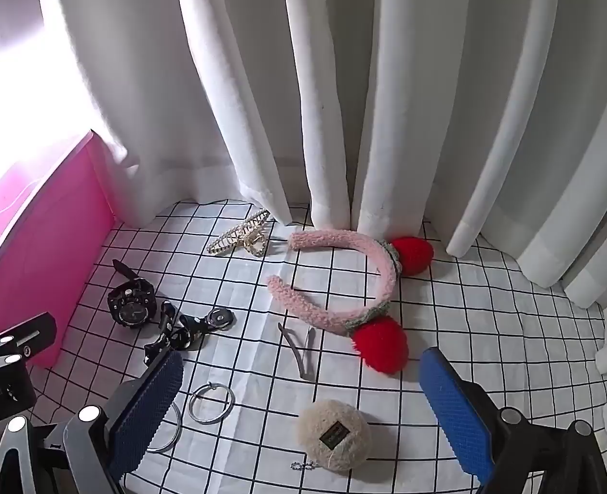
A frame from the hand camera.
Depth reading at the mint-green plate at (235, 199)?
This image doesn't seem to have a mint-green plate in it.
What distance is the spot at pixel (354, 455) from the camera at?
approximately 21.2 cm
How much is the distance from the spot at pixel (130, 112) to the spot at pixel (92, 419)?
approximately 41.7 cm
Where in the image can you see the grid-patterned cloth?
(467, 332)
